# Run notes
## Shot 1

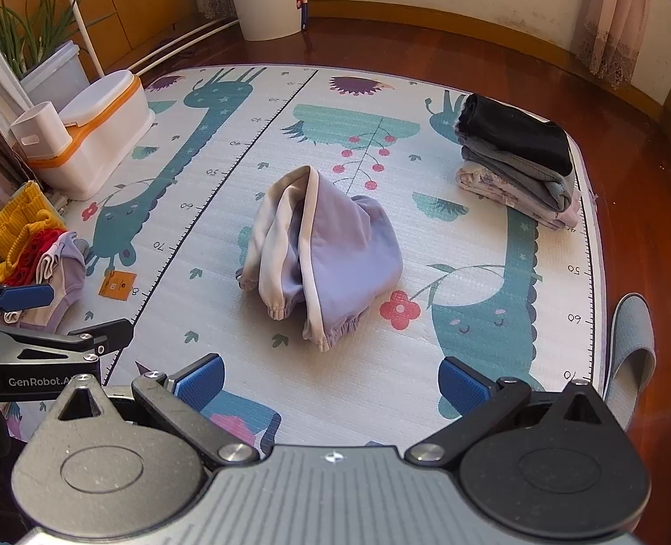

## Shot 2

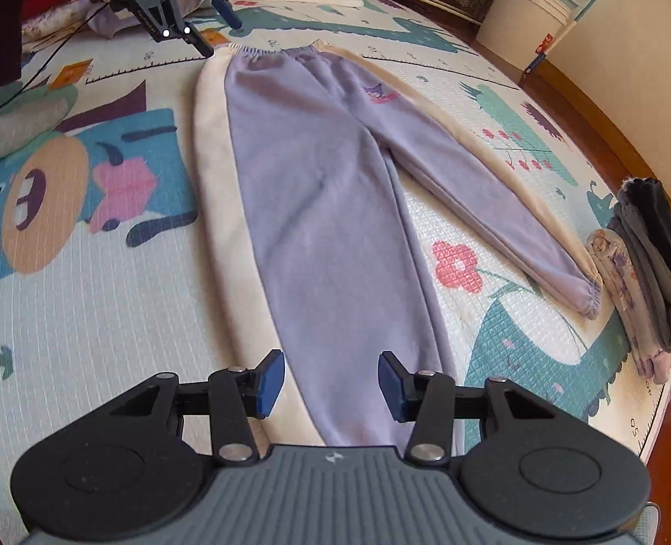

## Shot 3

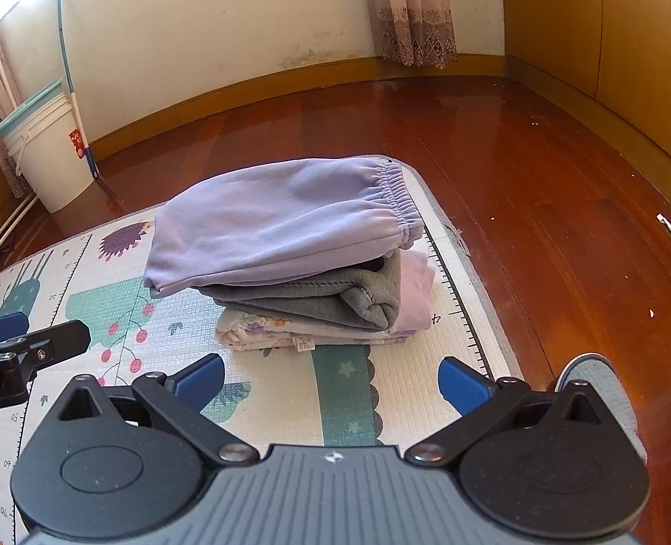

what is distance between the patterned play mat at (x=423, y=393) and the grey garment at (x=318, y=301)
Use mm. 150 millimetres
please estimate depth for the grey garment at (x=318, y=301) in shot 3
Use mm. 323 millimetres
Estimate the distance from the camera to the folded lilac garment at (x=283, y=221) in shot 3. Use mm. 331 millimetres
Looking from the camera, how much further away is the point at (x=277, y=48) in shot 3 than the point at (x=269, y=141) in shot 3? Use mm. 163 millimetres
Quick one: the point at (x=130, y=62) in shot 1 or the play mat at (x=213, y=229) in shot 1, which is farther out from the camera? The point at (x=130, y=62) in shot 1
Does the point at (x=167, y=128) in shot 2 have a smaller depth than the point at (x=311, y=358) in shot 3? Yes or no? Yes
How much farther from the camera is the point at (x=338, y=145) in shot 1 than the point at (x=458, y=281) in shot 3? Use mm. 265 millimetres
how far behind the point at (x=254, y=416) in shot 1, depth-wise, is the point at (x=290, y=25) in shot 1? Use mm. 694 millimetres
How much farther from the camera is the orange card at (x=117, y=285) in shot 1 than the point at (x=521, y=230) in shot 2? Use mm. 183 millimetres
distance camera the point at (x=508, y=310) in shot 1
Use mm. 467 millimetres
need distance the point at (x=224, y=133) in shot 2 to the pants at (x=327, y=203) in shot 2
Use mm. 127 millimetres
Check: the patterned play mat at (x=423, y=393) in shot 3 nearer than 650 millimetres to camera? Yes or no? Yes
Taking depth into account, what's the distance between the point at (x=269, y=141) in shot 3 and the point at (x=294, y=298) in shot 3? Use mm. 650 millimetres
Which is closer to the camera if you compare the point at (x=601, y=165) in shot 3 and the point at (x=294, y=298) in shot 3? The point at (x=294, y=298) in shot 3
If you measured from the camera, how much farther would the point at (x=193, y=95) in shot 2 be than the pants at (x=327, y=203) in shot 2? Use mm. 45 millimetres
